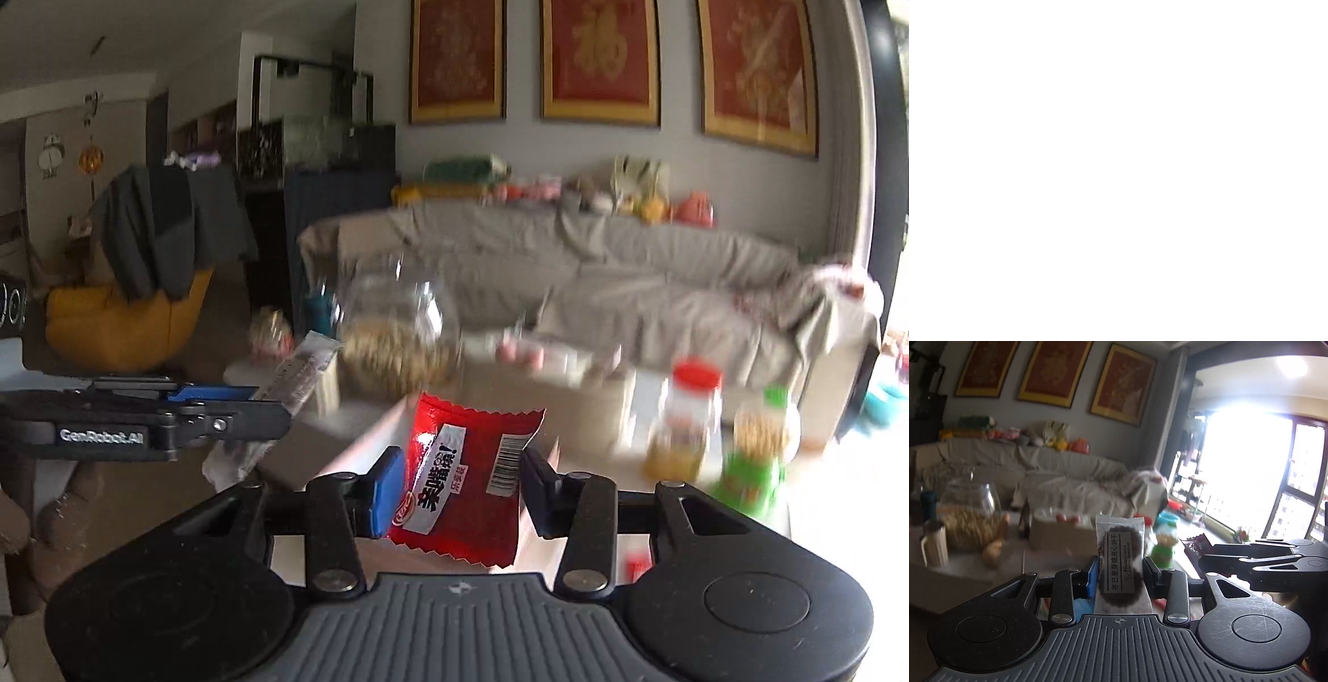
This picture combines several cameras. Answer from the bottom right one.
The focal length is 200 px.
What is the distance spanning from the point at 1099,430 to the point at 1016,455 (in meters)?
1.034

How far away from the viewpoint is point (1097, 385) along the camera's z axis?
2.032m

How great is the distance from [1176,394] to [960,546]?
2.433 meters

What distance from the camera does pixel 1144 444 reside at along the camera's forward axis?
2.377 m

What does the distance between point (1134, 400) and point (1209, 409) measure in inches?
75.24

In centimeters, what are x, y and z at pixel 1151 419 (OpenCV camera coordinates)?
(41.1, -122.1, 228.0)

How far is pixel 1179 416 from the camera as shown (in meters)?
2.132

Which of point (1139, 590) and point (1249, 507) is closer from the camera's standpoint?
point (1139, 590)

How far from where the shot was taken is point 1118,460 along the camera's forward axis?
96.60 inches

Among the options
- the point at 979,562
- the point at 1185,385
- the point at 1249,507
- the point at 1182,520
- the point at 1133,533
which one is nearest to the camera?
the point at 1133,533

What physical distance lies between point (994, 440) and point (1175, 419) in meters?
2.103

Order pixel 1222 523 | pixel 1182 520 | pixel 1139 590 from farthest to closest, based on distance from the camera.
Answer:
pixel 1182 520, pixel 1222 523, pixel 1139 590

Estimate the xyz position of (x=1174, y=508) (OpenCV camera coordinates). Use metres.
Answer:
(1.137, -0.118, 3.943)

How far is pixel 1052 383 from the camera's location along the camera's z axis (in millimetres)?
1843

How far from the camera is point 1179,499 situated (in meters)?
4.107

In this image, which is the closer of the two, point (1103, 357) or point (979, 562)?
point (979, 562)

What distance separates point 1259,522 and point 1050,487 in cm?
288.8

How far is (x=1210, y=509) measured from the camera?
3.382 meters

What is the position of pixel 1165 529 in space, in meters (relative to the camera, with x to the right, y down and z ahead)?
(0.151, 0.047, 0.625)

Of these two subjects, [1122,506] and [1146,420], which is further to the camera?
[1146,420]

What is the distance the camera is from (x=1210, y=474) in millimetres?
3315

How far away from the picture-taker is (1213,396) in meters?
3.063

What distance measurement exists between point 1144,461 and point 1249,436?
1.983 m
